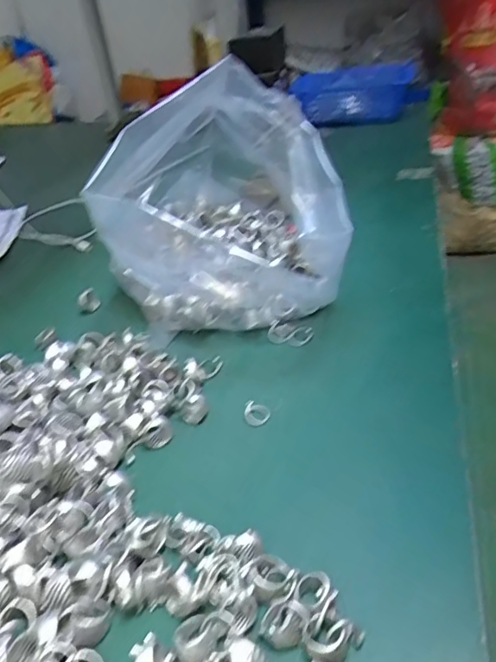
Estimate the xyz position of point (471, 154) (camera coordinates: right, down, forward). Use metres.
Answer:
(0.875, -0.692, 2.019)

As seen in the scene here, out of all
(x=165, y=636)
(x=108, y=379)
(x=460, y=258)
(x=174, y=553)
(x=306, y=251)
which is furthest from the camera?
(x=460, y=258)

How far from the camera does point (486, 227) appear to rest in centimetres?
206.9

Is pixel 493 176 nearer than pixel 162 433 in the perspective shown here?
No

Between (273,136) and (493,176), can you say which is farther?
(493,176)

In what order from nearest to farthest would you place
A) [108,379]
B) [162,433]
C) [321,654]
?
[321,654]
[162,433]
[108,379]

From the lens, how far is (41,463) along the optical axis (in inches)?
14.36

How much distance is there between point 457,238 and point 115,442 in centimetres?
205.1

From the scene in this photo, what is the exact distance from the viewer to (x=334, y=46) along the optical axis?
2.096m

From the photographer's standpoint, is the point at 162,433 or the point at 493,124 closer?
the point at 162,433

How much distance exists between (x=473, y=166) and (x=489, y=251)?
1.324ft

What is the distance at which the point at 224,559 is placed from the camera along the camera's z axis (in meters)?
0.324

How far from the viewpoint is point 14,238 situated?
80.8 centimetres

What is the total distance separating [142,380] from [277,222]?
33.3 cm

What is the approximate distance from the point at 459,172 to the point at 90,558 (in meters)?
2.141

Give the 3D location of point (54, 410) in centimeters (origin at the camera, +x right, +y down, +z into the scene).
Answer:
(-17.5, 7.1, 46.6)

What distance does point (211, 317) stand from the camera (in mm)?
539

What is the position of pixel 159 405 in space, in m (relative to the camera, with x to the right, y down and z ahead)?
(-0.076, 0.064, 0.440)

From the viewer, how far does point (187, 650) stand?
282mm

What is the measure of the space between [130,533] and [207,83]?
0.470 m

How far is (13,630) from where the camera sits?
29.8cm

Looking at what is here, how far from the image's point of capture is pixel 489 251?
2.220 m

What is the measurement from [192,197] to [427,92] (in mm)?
1929
